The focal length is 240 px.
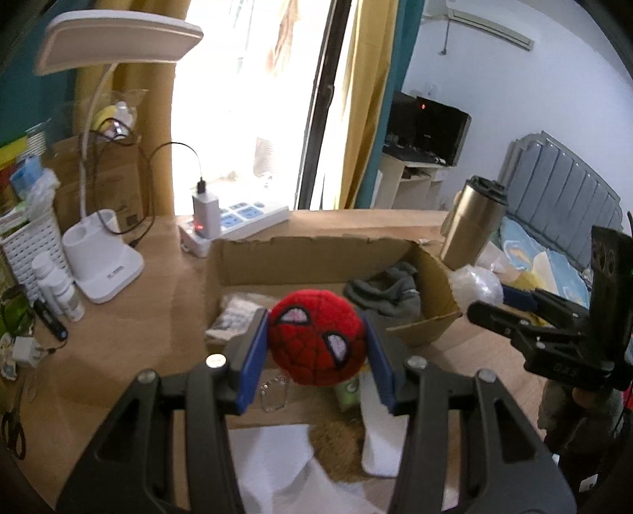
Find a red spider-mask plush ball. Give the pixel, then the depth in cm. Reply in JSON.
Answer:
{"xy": [316, 335], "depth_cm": 10.0}

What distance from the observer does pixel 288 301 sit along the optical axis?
0.113m

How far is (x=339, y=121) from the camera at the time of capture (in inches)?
35.31

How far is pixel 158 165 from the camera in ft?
1.269

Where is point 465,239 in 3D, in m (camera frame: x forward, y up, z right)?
(0.348, 0.027, 0.253)

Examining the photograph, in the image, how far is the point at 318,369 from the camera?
9.7 cm

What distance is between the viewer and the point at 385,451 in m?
0.122

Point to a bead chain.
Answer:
[272, 394]

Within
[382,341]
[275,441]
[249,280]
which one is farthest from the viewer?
[249,280]

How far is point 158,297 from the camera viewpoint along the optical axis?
0.247 meters

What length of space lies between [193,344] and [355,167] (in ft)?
3.250

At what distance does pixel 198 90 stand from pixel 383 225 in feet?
4.980

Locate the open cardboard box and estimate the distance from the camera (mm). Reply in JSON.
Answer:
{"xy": [316, 257], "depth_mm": 286}

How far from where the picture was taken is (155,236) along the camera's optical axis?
333 mm

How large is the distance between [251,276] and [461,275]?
0.222 metres

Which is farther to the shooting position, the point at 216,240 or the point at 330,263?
the point at 330,263

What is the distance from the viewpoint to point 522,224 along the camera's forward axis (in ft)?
4.839

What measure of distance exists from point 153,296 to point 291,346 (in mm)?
235

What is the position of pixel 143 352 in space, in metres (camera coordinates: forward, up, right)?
(0.187, -0.098, -0.173)

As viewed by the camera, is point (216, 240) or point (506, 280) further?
point (506, 280)
